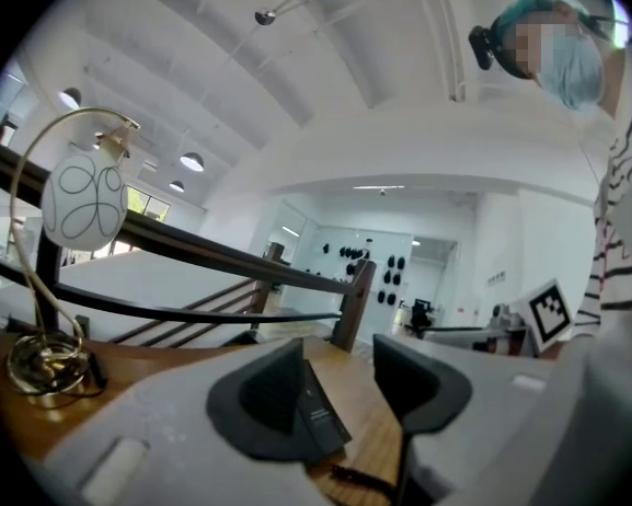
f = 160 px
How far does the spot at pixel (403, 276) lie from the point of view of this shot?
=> 305.9 cm.
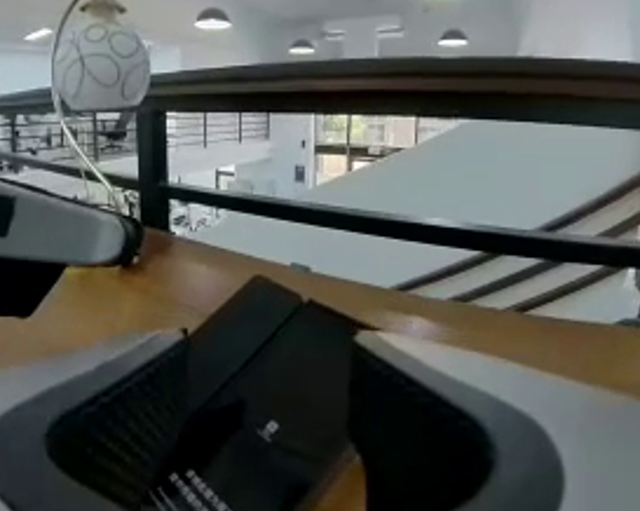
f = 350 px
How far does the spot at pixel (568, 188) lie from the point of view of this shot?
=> 166.4 cm.
